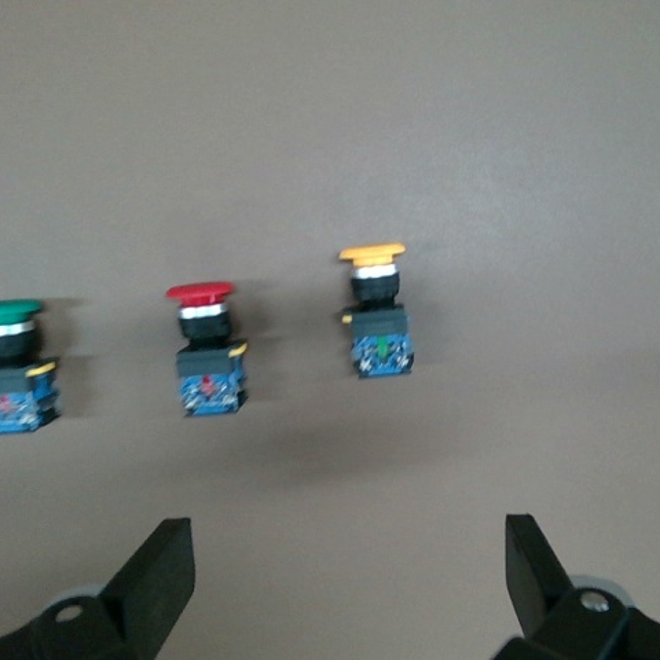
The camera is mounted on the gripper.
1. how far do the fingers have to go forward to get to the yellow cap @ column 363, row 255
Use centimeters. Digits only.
15.6
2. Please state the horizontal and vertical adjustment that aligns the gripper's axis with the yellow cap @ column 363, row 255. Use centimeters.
0.1 right, 8.7 up
